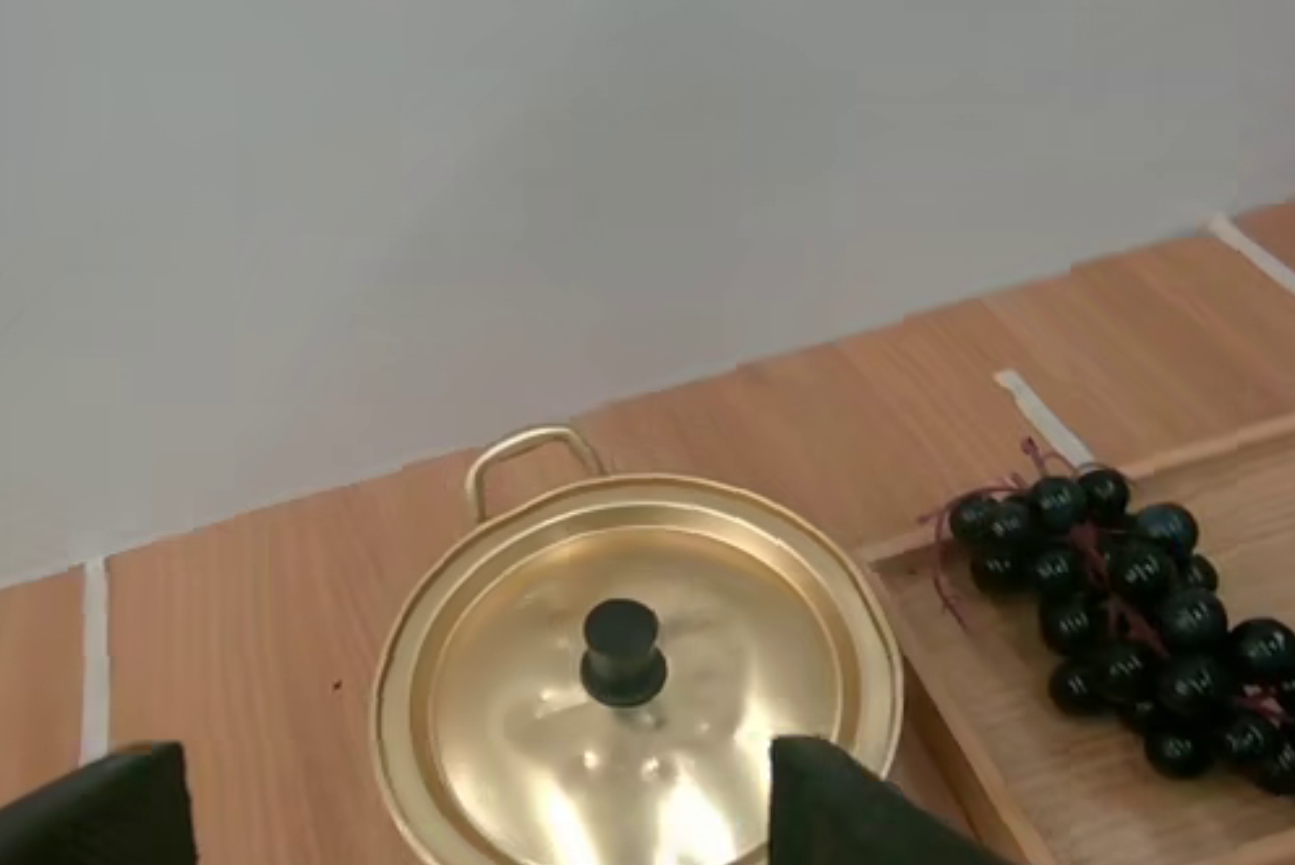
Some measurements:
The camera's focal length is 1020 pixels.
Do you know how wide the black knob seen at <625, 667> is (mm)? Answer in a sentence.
I'd say 22 millimeters.

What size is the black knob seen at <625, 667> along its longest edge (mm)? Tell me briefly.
About 34 millimeters, I think.

